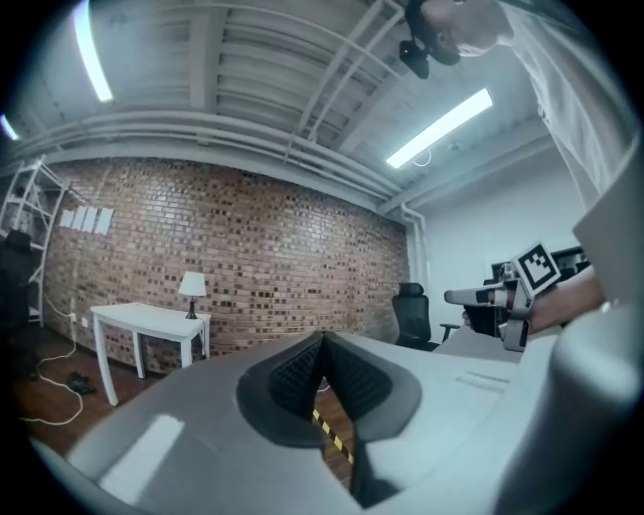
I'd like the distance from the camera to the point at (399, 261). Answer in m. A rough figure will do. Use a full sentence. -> The picture puts the point at (399, 261) at a depth of 2.6 m.
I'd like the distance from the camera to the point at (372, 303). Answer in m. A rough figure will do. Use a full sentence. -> The picture puts the point at (372, 303) at a depth of 2.1 m.
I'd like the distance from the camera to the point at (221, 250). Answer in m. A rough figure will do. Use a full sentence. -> The picture puts the point at (221, 250) at a depth of 1.3 m.
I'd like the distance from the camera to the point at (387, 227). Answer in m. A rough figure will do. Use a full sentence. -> The picture puts the point at (387, 227) at a depth of 2.6 m.
